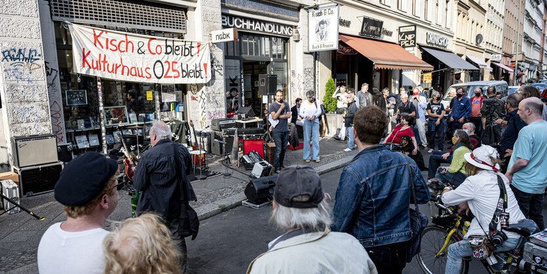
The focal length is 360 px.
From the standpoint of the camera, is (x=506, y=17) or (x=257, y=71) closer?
(x=257, y=71)

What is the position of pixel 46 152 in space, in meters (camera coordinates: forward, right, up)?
(6.82, -4.33, -0.29)

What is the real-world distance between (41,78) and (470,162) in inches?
296

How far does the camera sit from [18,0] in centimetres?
671

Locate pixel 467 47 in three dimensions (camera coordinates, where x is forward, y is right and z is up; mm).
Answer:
(31844, 17321, 7988)

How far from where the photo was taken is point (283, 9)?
1293 centimetres

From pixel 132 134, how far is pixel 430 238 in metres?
7.17

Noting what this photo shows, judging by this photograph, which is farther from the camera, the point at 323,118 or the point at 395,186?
the point at 323,118

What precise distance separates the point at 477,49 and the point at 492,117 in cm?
3310

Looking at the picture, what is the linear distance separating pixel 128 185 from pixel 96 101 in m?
2.50

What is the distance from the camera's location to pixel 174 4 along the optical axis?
9.55m

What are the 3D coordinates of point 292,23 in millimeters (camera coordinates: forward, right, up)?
(13430, 716, 4282)

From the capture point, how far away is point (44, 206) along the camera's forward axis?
6.16 m

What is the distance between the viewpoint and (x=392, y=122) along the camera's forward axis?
577 inches

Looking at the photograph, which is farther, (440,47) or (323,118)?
(440,47)

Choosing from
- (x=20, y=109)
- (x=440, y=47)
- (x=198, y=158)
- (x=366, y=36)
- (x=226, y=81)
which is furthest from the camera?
(x=440, y=47)

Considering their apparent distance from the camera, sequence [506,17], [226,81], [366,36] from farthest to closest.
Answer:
[506,17] > [366,36] > [226,81]

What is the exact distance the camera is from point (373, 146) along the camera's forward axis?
254 centimetres

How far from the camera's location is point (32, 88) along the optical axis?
22.8ft

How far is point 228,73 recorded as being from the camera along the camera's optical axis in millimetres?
11516

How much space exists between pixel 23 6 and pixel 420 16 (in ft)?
71.2

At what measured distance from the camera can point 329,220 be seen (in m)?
1.68

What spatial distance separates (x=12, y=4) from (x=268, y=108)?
598 centimetres
